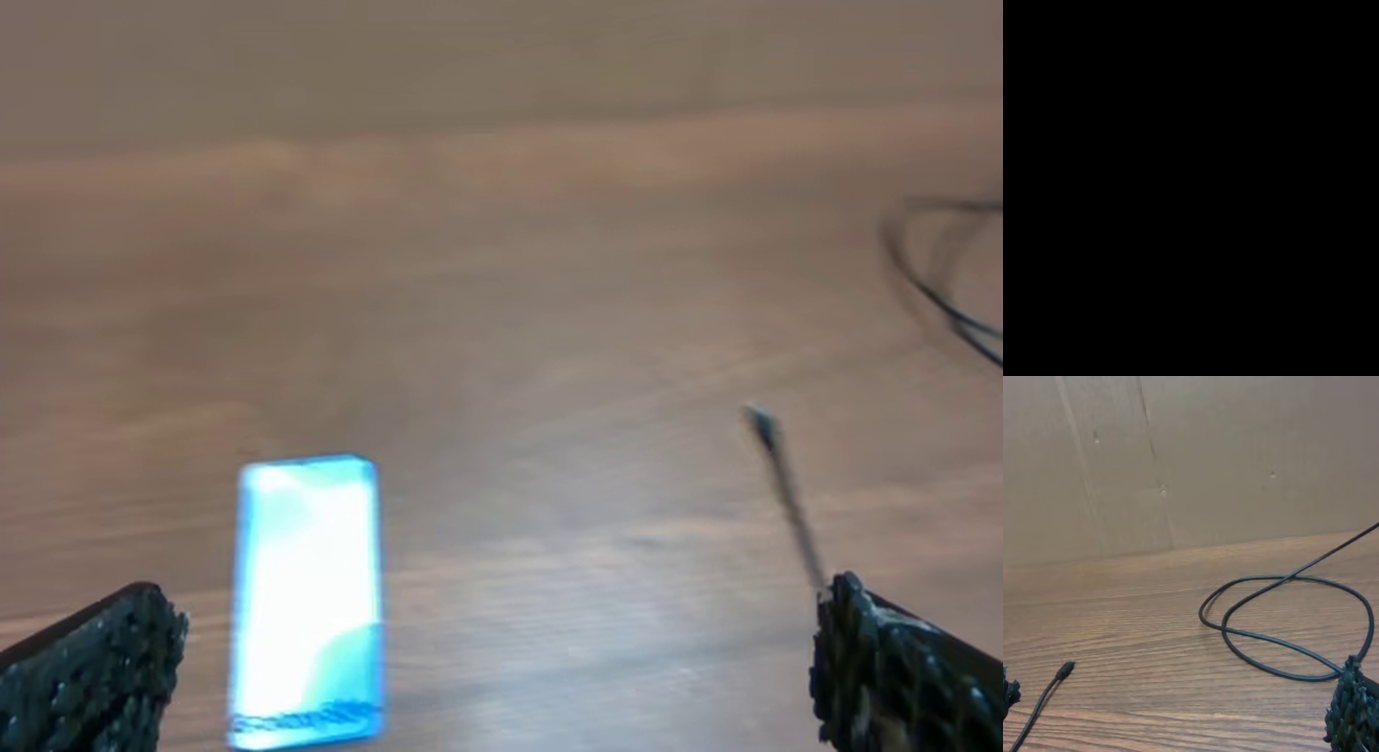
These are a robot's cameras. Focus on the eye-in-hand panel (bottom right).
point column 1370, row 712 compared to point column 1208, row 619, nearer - Point column 1370, row 712
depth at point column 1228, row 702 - 31.1 cm
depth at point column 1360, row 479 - 54.7 cm
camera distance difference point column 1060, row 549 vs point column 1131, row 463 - 10.2 cm
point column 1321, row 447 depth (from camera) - 53.6 cm
